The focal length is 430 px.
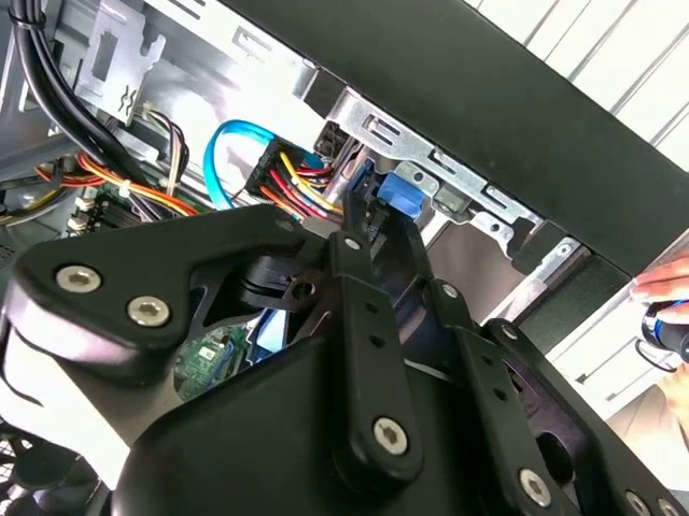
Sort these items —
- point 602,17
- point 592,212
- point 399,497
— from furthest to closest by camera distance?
point 602,17 → point 592,212 → point 399,497

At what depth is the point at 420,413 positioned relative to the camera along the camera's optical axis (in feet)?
0.266

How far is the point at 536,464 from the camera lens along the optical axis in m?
0.072

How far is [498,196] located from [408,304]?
51 mm

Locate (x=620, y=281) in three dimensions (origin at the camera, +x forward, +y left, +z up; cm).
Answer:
(15.0, -9.9, -0.9)

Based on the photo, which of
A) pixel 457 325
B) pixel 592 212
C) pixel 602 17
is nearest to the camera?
pixel 457 325

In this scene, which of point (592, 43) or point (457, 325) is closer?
point (457, 325)

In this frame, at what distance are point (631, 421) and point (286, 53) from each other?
0.866 meters

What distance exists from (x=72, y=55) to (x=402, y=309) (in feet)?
0.952

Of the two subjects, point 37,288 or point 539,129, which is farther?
point 539,129

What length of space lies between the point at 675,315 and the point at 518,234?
0.255m

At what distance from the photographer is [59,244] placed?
0.240ft

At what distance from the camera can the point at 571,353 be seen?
383 mm

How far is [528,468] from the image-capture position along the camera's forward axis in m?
0.070

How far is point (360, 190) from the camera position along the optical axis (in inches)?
6.49

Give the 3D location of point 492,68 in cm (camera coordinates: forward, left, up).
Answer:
(12.2, -4.3, 5.4)

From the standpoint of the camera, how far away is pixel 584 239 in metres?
0.144

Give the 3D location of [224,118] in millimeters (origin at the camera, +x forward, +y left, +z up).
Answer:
(304, 85, 98)

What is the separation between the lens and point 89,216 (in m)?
0.314

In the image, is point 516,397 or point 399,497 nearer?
point 399,497

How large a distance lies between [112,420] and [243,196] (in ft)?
0.919

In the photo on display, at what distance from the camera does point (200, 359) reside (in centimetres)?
39.5

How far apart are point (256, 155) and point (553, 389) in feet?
0.871
